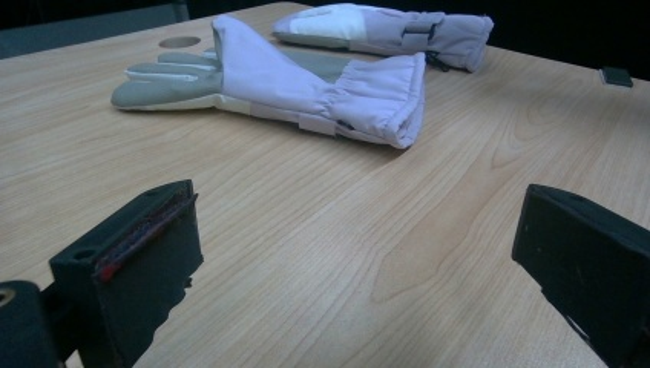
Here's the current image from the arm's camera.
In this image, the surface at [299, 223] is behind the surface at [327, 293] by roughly 32 mm.
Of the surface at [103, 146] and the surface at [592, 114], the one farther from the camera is the surface at [592, 114].
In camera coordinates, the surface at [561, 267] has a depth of 75 mm.
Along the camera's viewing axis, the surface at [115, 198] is 189 mm out.
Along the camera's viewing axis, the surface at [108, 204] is 185 mm out.
